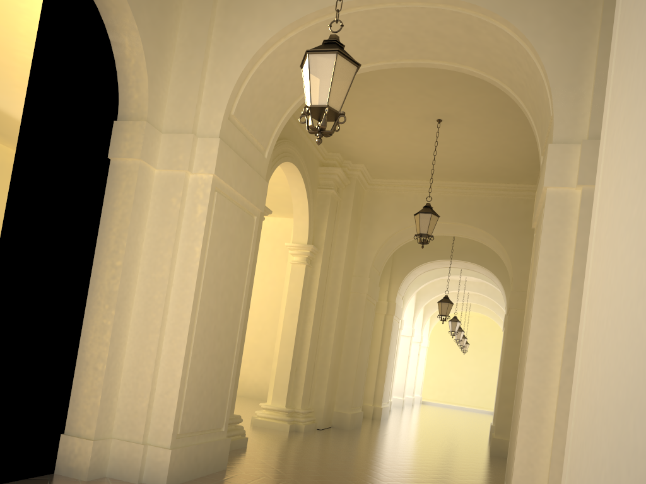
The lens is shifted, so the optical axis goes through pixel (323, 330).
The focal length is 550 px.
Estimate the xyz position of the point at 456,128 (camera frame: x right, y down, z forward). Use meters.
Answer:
(2.65, -4.01, 10.99)

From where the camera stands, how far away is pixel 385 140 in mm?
12037

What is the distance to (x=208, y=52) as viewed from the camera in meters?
6.51

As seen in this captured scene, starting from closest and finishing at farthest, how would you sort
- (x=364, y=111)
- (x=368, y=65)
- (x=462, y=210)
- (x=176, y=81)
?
1. (x=176, y=81)
2. (x=368, y=65)
3. (x=364, y=111)
4. (x=462, y=210)

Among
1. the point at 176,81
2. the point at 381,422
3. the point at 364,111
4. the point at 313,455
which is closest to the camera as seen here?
the point at 176,81

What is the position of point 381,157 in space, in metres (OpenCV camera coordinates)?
(1.39, -4.06, 12.98)

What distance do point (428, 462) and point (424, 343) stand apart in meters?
24.7

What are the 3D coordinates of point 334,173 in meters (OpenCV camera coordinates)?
(0.28, -3.69, 13.03)

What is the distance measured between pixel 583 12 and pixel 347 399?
409 inches

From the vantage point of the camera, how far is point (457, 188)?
13972 millimetres

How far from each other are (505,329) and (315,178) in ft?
27.6

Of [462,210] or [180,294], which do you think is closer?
[180,294]

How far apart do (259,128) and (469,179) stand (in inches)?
308

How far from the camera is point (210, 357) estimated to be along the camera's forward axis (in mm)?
6809

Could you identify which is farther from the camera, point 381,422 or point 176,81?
point 381,422

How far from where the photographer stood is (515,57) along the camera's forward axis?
6.01 metres

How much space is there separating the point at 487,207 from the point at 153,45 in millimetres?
9715

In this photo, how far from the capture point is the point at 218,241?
6662 mm

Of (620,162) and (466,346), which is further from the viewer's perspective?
(466,346)

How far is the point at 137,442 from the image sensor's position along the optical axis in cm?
618

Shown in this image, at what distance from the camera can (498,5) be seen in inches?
221

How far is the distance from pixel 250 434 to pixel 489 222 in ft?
25.7

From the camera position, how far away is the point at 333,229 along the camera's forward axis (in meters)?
13.6
